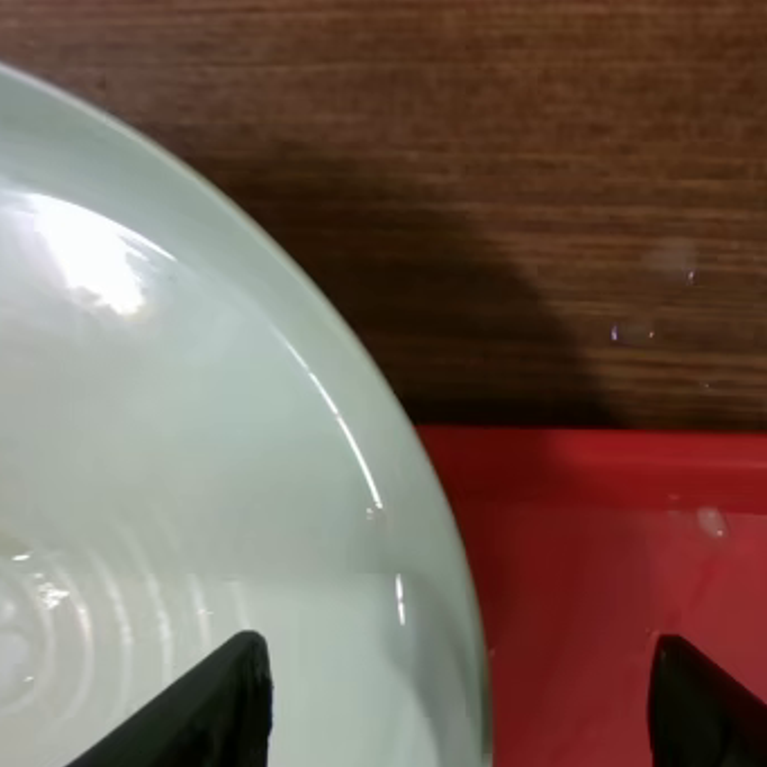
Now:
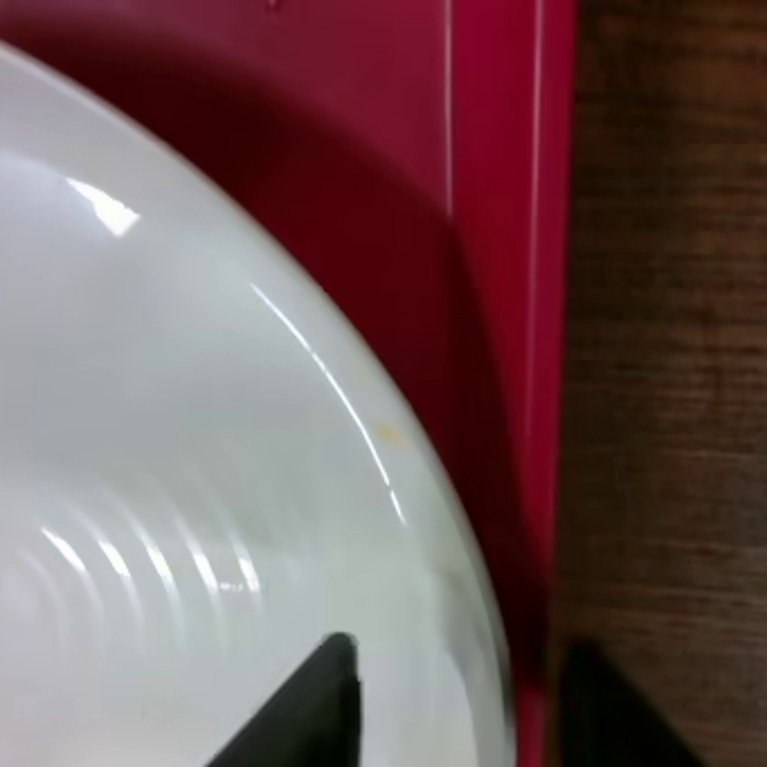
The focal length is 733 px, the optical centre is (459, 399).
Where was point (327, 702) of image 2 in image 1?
on the gripper
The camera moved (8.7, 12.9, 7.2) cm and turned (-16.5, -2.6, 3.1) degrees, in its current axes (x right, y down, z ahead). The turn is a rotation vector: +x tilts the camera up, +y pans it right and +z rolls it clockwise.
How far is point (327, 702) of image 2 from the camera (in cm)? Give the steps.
Same point in image 1: it moves with the camera, so can't triangulate
Estimated depth ≈ 7.5 cm
